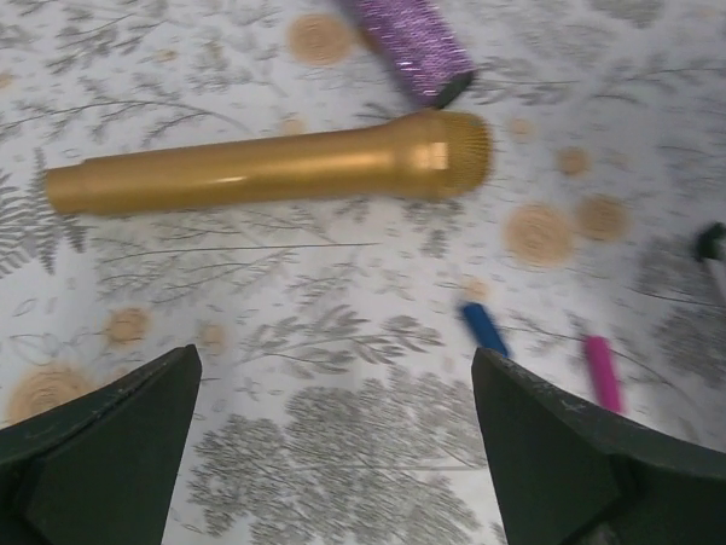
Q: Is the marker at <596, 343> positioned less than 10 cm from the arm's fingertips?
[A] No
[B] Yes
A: A
